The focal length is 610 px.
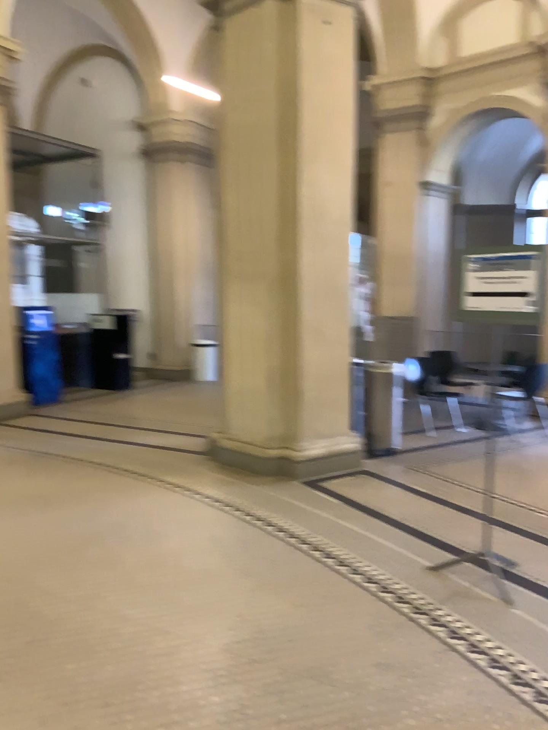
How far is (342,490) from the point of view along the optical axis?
484 centimetres

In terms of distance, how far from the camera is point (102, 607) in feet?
9.98

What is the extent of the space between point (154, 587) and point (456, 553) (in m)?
1.79

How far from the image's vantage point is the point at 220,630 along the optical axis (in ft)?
9.33

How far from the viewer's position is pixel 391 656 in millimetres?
2646

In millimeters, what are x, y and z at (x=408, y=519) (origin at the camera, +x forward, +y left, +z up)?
(4219, -934, -1119)

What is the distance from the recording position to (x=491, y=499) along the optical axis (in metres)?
4.58

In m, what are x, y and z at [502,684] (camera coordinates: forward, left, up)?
(2.45, -0.92, -1.31)

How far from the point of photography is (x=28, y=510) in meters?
4.37

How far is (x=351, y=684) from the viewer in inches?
97.0

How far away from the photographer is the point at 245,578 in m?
3.34

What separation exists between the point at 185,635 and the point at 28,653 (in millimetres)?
680

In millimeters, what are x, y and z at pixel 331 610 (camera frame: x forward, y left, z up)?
(3018, -288, -1251)

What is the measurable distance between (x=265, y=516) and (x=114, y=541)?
105cm

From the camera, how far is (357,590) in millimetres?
3219
